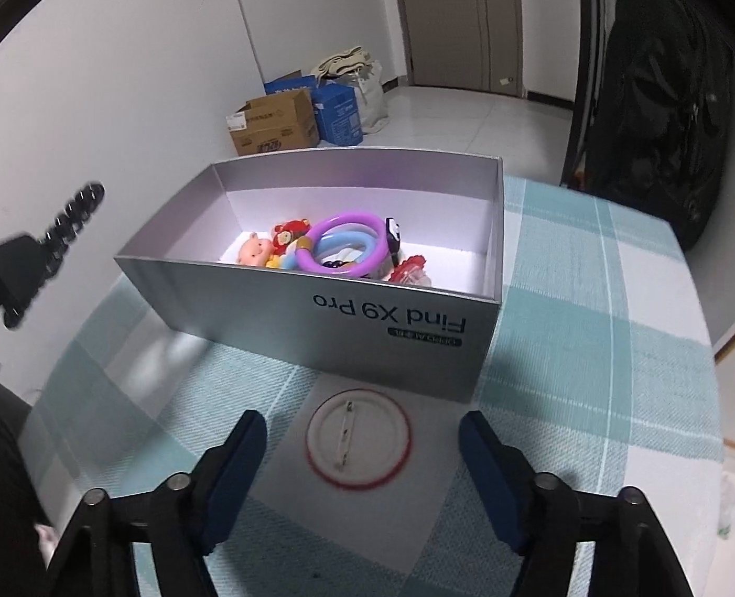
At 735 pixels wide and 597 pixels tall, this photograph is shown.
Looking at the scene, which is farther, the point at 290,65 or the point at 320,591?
the point at 290,65

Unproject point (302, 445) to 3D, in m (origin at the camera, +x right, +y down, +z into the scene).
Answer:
(-0.027, 0.060, 0.122)

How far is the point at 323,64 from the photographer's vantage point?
1.13 metres

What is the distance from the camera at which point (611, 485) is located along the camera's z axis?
0.09 meters

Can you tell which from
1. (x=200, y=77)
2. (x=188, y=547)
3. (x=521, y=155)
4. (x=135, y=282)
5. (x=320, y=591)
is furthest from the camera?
(x=521, y=155)

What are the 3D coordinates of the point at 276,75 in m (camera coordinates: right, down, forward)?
(-0.380, -0.968, 1.108)

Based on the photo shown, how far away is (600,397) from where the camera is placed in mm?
113

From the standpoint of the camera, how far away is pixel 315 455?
11.7 cm

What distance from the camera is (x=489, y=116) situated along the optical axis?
1.51 metres

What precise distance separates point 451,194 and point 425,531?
0.16 metres

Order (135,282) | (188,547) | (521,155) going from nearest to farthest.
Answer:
(188,547) < (135,282) < (521,155)

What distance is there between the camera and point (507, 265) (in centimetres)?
17.4

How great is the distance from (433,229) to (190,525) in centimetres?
17.6

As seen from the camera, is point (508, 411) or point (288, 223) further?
point (288, 223)

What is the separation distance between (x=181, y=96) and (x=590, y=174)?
1.12 meters

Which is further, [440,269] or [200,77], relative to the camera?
[200,77]

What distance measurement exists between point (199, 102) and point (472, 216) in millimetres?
1122

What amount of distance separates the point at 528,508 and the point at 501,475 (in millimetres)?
13

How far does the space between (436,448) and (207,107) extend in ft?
3.98

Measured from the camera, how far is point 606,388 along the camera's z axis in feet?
0.38

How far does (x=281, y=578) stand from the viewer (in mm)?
83

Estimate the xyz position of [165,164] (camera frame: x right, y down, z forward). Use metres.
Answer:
(-0.641, -0.450, 0.831)

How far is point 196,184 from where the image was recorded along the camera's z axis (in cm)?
18.1
